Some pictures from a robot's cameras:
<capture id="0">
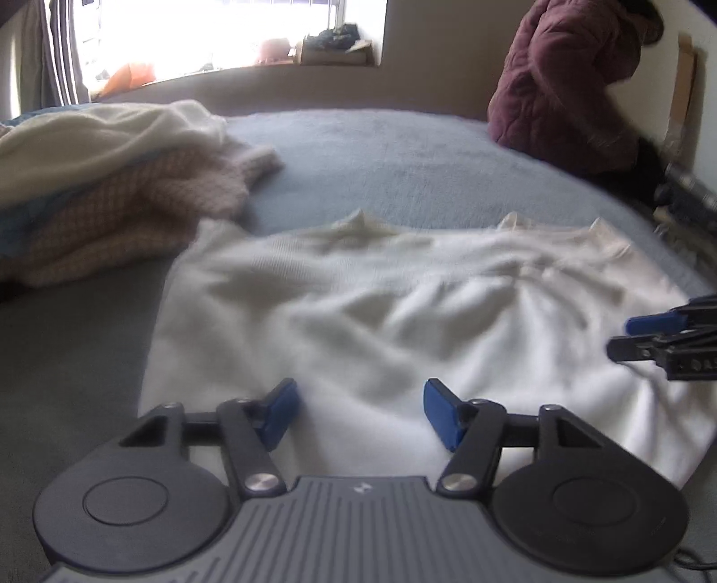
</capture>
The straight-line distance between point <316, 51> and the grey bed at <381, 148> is 129 centimetres.
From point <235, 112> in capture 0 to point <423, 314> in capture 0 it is 148 centimetres.
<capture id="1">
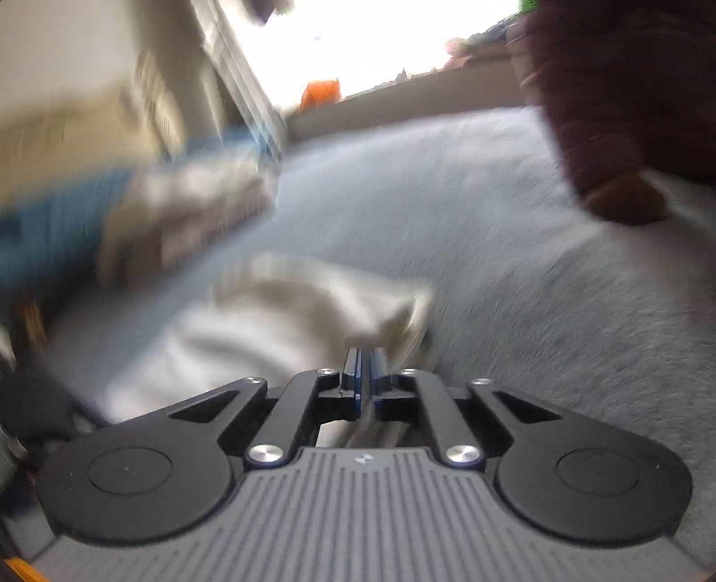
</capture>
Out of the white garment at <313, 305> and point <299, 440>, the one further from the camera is the white garment at <313, 305>.
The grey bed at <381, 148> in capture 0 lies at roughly 52 centimetres from the camera.
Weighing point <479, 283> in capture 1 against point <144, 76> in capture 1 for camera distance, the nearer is point <479, 283> in capture 1.
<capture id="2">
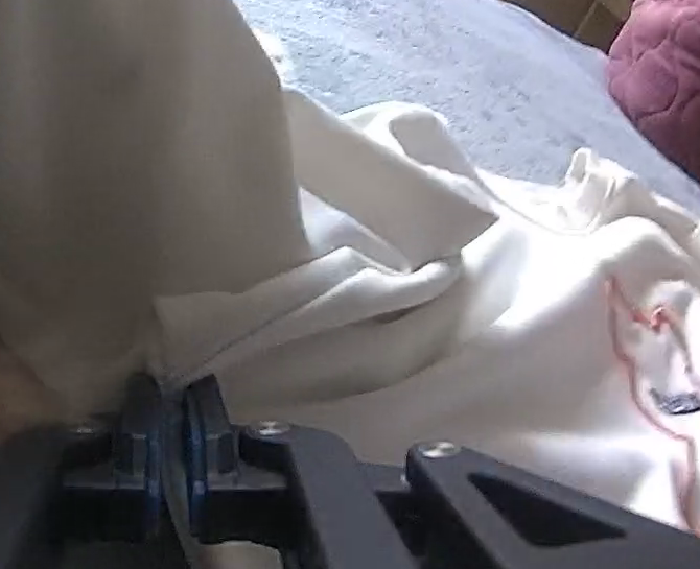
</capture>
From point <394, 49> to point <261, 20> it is 12 centimetres.
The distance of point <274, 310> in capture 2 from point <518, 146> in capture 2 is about 39 centimetres.
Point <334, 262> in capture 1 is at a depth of 32 centimetres.
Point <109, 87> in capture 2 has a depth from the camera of 14 centimetres.
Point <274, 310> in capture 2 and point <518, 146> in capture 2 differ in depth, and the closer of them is point <274, 310> in capture 2.
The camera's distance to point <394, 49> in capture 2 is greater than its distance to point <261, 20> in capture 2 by 9 centimetres.
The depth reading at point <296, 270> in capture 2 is 16 centimetres.
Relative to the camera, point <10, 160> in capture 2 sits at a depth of 13 centimetres.
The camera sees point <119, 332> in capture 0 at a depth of 19 centimetres.
